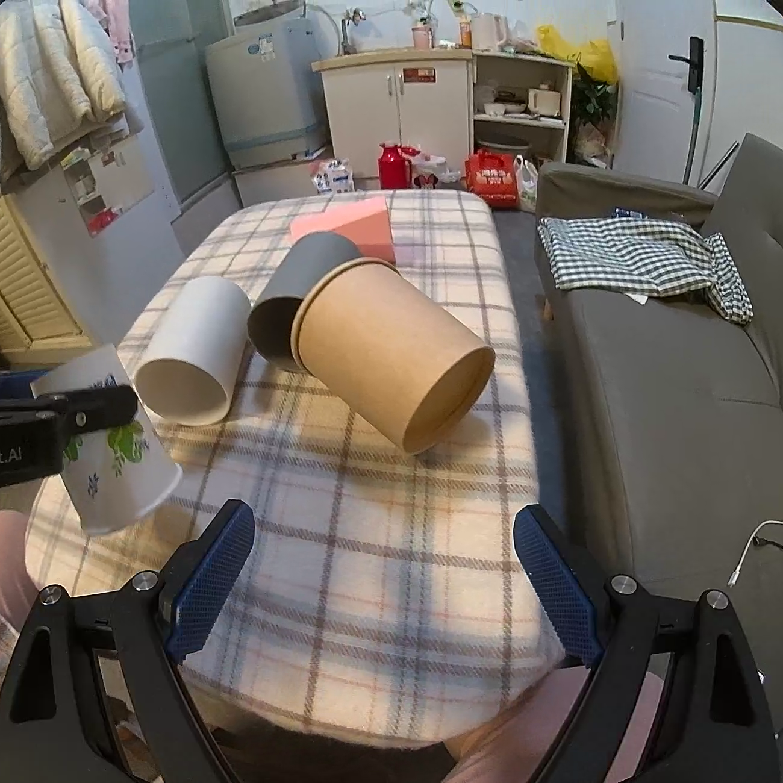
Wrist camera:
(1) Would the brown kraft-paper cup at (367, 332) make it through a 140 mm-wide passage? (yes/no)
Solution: yes
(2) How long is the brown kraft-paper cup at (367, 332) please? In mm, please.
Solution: It's about 118 mm long.
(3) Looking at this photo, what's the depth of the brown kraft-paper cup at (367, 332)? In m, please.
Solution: I'd estimate 0.182 m.
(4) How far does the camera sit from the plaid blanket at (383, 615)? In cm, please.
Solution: The plaid blanket at (383, 615) sits about 16.4 cm away.
